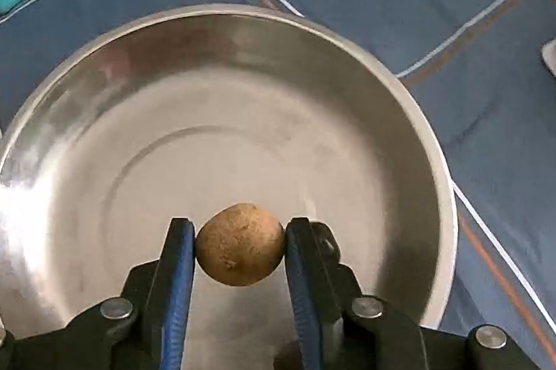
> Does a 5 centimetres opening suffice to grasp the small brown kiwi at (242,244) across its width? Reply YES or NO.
YES
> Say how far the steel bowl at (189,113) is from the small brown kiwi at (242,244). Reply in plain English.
roughly 13.2 centimetres
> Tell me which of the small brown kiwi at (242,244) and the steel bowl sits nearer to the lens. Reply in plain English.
the small brown kiwi
